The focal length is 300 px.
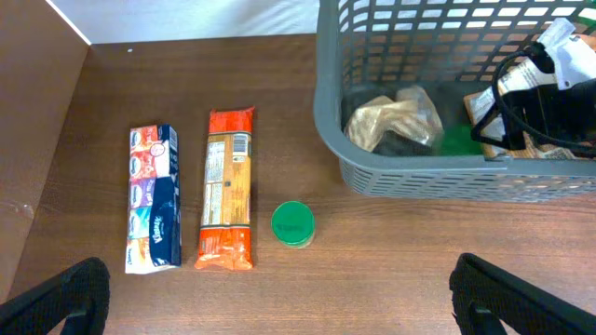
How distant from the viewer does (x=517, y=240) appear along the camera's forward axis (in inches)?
19.74

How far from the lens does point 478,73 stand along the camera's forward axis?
542 millimetres

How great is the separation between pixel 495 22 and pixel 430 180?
289mm

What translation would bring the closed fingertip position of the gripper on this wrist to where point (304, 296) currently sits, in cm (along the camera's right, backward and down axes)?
(1.0, -40.3, 17.8)

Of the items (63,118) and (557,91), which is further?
(63,118)

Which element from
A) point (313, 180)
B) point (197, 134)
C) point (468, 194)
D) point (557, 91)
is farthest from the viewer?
point (197, 134)

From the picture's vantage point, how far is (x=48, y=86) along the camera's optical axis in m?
0.62

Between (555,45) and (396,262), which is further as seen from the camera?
(396,262)

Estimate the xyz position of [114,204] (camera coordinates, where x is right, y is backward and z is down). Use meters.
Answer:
(-0.357, -0.581, 0.070)

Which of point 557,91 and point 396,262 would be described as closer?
point 557,91

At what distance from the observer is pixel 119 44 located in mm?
726

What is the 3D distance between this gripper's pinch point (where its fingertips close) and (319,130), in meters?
0.21

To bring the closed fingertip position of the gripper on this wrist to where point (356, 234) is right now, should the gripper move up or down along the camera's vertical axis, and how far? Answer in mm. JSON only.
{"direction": "down", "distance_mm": 81}

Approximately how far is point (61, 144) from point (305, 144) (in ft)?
1.71

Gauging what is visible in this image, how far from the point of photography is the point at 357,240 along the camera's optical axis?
1.716 feet

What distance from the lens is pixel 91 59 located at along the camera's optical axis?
71.5 cm

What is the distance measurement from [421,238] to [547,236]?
206 millimetres

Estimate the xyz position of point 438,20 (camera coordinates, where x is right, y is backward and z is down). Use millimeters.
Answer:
(211, -452, -223)

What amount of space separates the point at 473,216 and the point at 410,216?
108 millimetres

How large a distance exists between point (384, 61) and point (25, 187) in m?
0.71

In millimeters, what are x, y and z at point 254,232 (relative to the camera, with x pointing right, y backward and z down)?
(-78, -541, 114)

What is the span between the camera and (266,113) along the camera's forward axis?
2.053 ft

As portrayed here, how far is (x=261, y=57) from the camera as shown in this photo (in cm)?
67.8

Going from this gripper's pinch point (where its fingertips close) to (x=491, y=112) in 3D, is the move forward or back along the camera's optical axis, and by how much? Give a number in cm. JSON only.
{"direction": "forward", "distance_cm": 27.3}

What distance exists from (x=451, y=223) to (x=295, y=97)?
0.38 meters

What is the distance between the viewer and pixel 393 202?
541 mm

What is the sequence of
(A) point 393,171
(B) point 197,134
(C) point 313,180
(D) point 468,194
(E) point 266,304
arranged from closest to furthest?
1. (A) point 393,171
2. (D) point 468,194
3. (E) point 266,304
4. (C) point 313,180
5. (B) point 197,134
